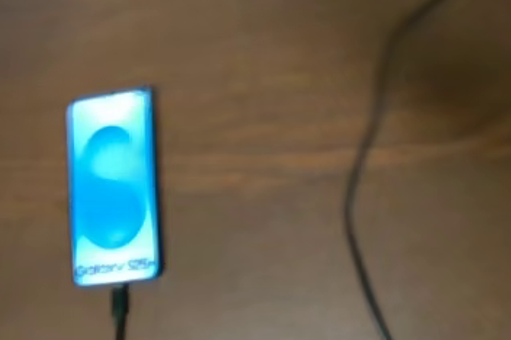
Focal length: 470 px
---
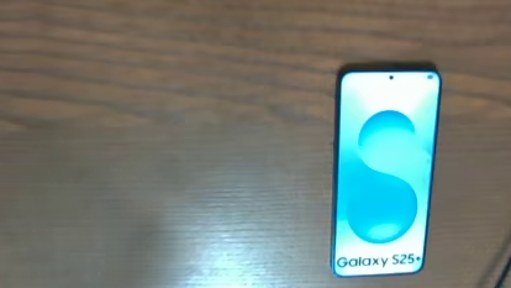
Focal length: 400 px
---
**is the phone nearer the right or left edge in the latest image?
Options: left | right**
right

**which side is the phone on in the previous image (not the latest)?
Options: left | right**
left

